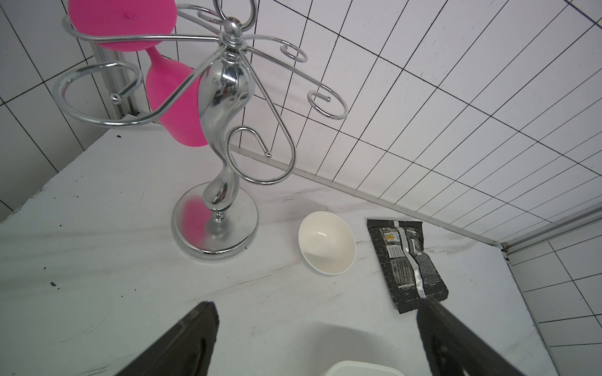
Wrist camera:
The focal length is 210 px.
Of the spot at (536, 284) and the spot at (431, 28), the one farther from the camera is the spot at (536, 284).
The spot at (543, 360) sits 52.0 centimeters from the camera.
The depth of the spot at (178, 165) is 44.2 centimeters.
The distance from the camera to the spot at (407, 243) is 53.8 centimeters.
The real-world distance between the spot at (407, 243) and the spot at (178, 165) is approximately 56.1 centimeters.
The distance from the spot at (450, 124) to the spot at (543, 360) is 60.1 centimeters.
